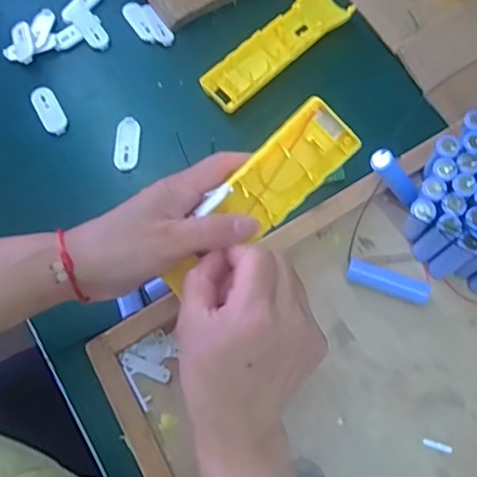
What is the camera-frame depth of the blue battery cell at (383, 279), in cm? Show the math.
Edge pixels: (347, 268), (430, 296)
Physical size across the view ≈ 7.0 cm
Apparent size = √((430 − 347)² + (296 − 268)²) = 88 px
Focal length ≈ 550 px
Distance from the camera = focal length × physical size / apparent size = 550 × 7.0 / 88 = 43.8 cm
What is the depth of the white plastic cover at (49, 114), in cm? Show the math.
Edge pixels: (37, 88), (62, 134)
Physical size across the view ≈ 4.7 cm
Apparent size = √((62 − 37)² + (134 − 88)²) = 52 px
Distance from the camera = focal length × physical size / apparent size = 550 × 4.7 / 52 = 49.7 cm
